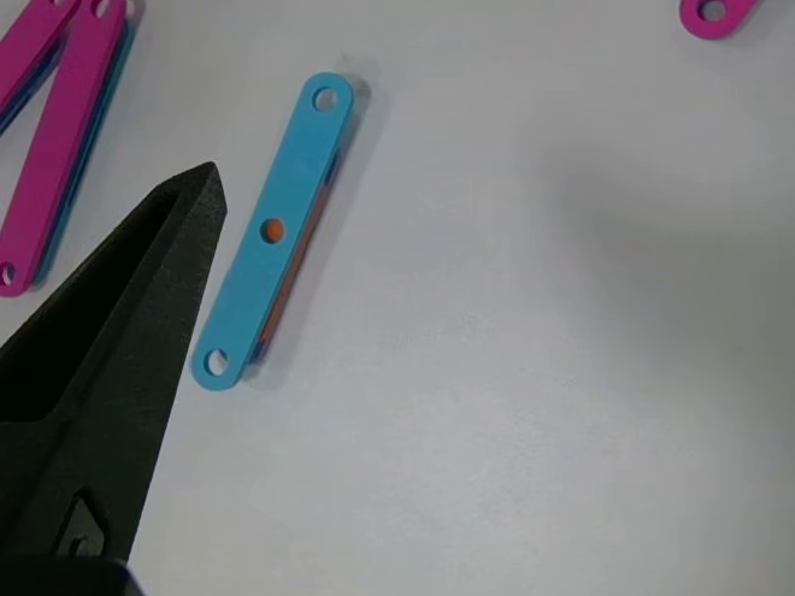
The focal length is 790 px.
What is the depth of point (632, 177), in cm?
25.9
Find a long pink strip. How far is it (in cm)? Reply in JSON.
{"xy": [29, 225], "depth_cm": 30.4}
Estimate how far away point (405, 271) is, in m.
0.27
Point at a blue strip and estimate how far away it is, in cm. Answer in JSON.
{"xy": [301, 171], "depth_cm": 27.7}
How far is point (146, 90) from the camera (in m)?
0.31
